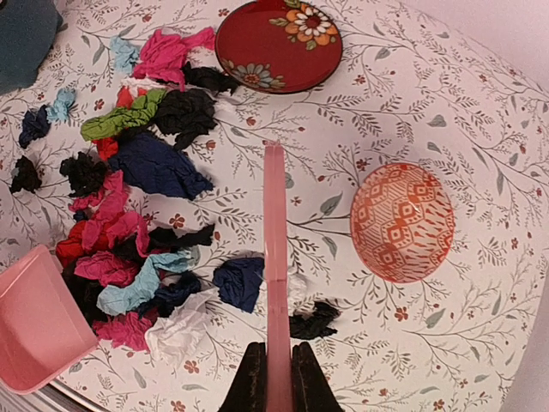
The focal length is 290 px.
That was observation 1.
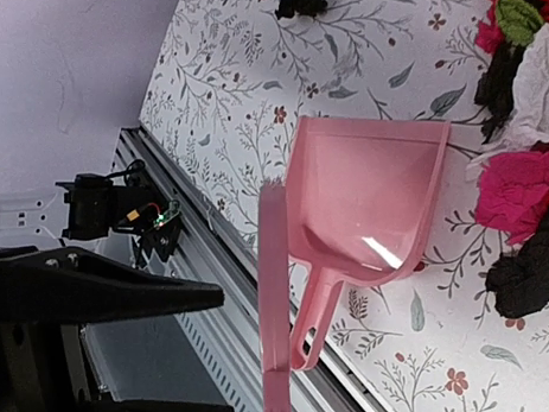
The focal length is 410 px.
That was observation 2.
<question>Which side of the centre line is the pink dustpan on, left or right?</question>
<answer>Right</answer>
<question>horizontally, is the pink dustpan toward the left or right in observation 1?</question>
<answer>Left</answer>
